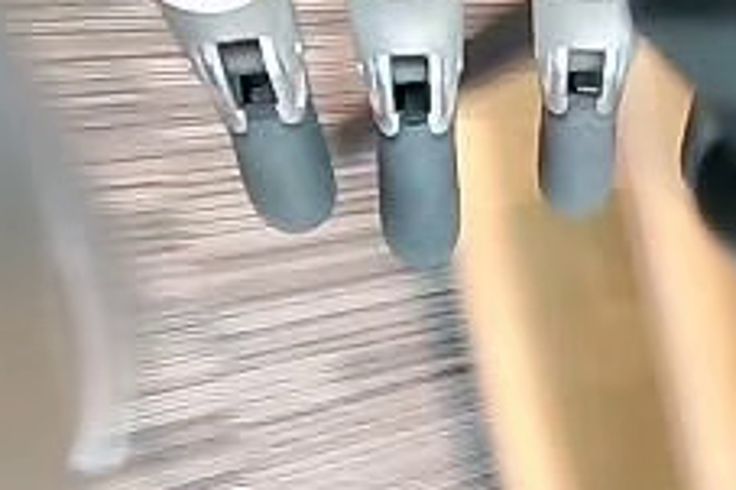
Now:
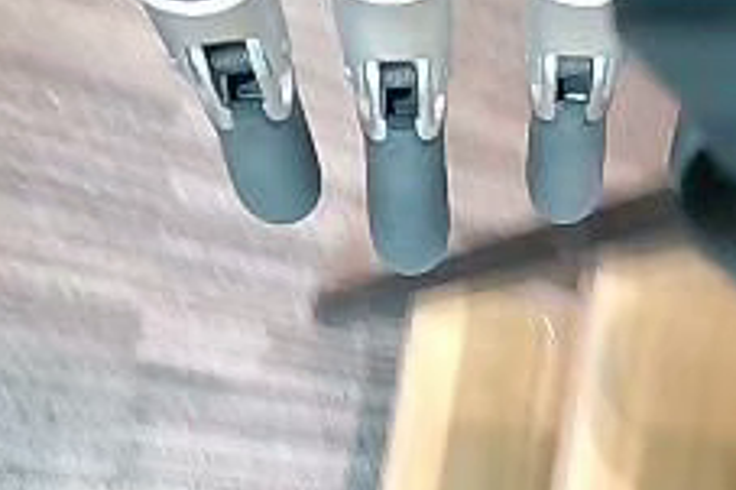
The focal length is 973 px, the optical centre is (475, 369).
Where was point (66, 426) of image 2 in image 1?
[162, 340]
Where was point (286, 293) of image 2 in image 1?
hidden
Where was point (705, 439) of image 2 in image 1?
out of view
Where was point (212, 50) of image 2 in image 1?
on the gripper
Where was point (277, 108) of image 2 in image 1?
on the gripper
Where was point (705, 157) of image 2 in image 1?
on the gripper
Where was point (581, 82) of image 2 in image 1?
on the gripper
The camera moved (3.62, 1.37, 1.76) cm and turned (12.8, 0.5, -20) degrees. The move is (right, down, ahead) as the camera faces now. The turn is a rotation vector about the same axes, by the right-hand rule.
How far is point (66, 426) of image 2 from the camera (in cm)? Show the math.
Same point in image 1: (162, 340)
Lens distortion: small
Corrected for the turn = (162, 340) rotated by (-12.8, -0.5, 20) degrees = (142, 446)
Disparity in x = 142 - 66 = 76 px
Pixels from centre = 142 - 475 = -333 px
Depth = (focal length * move right - pixels from centre * move ahead) / disparity = (973 * 3.62 - (-333) * 1.76) / 76 = (3522.26 - (-586.08)) / 76 = 4108.34 / 76 = 54.1 cm
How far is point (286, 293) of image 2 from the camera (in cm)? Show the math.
Same point in image 1: hidden, so can't triangulate
Depth by eye ≈ 60.7 cm
